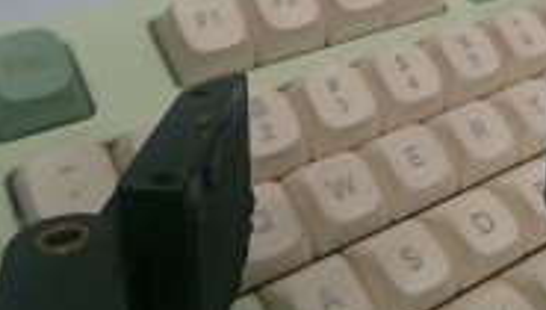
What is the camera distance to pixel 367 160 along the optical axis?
13.4 centimetres

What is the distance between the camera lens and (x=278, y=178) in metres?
0.13

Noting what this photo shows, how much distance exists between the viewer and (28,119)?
12.6 centimetres

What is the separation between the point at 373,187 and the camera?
13.0 cm

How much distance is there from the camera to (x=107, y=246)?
0.221ft

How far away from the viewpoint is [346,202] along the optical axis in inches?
4.99

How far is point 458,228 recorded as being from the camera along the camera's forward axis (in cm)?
12.7

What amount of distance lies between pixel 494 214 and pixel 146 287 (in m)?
0.08

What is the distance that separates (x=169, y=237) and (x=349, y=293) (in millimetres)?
55

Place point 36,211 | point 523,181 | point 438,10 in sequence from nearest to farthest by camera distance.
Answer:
point 36,211, point 523,181, point 438,10

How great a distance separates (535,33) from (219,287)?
0.12m

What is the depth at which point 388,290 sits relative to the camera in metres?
0.12

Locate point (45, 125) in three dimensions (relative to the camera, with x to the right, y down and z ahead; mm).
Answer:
(-44, -6, 129)

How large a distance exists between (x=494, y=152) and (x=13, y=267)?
10.6 centimetres

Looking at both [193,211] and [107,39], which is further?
[107,39]

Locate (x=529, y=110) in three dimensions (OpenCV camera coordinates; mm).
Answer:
(61, -10, 147)

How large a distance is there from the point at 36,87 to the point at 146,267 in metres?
0.07

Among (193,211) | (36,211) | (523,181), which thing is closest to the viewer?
(193,211)

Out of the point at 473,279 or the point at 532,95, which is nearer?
the point at 473,279

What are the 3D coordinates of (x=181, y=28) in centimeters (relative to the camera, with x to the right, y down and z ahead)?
(-1.9, -2.7, 13.6)

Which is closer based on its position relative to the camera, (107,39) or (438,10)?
(107,39)

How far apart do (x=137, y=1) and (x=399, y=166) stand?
71 millimetres

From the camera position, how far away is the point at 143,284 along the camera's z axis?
7.2 centimetres
